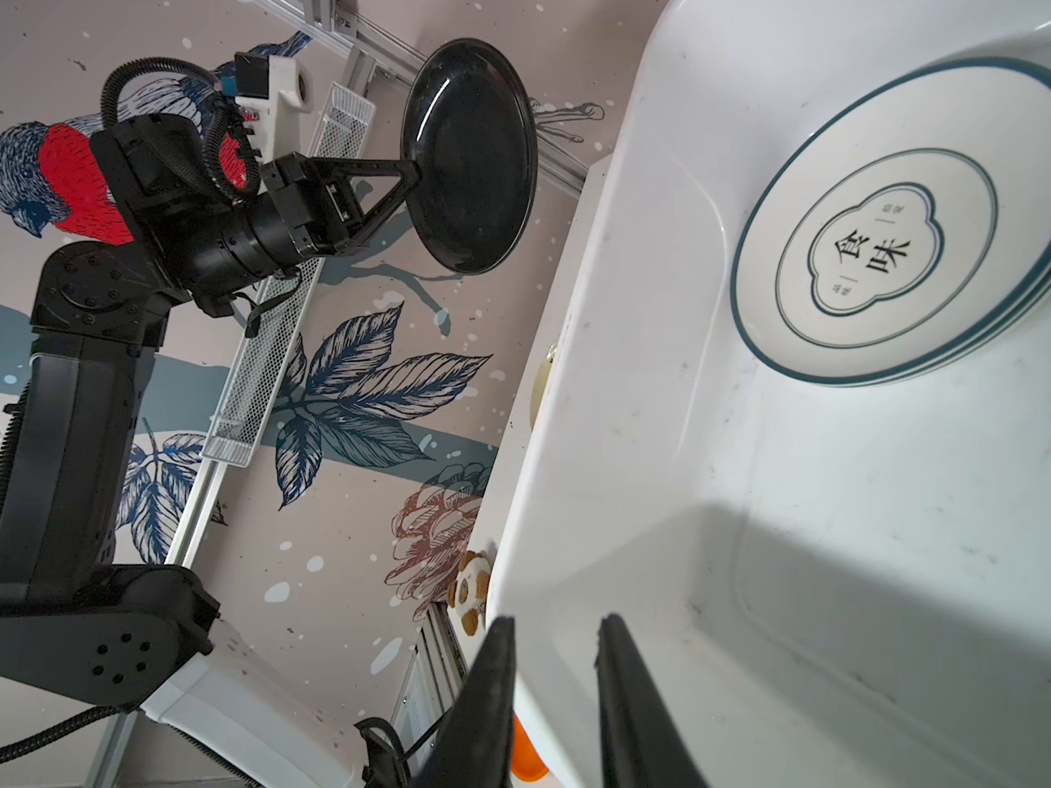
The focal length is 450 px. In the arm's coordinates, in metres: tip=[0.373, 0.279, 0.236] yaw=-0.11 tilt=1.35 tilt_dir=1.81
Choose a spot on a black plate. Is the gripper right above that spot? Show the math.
Black plate: pixel (470, 125)
Spot straight below the gripper: (984, 702)
Error right in the image ≈ -0.076 m
Error up in the image ≈ 0.347 m
Image right, in the arm's axes = (cos(yaw), sin(yaw)) = (cos(-0.11), sin(-0.11)) = (0.994, -0.110)
Image up, in the arm's axes = (-sin(yaw), cos(yaw)) = (0.110, 0.994)
Move = error right × image right + error up × image up = -0.076 × (0.994, -0.110) + 0.347 × (0.110, 0.994) = (-0.037, 0.353) m
Target = tip + move = (0.373, 0.279) + (-0.037, 0.353) = (0.336, 0.632) m
Distance to move = √((-0.037)² + 0.353²) = 0.355 m
Lined up (within 0.02 m)? 0.355 ≥ 0.02, so no
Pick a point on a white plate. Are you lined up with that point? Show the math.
White plate: pixel (914, 224)
Spot straight below the gripper: (984, 702)
Error right in the image ≈ 0.079 m, after correcting for the viewing angle (in raw pixels, the point is left of the landing spot)
Error up in the image ≈ 0.201 m
Image right, in the arm's axes = (cos(yaw), sin(yaw)) = (cos(-0.11), sin(-0.11)) = (0.994, -0.110)
Image up, in the arm's axes = (-sin(yaw), cos(yaw)) = (0.110, 0.994)
Move = error right × image right + error up × image up = 0.079 × (0.994, -0.110) + 0.201 × (0.110, 0.994) = (0.101, 0.191) m
Target = tip + move = (0.373, 0.279) + (0.101, 0.191) = (0.474, 0.470) m
Distance to move = √(0.101² + 0.191²) = 0.216 m
Lined up (within 0.02 m)? 0.216 ≥ 0.02, so no
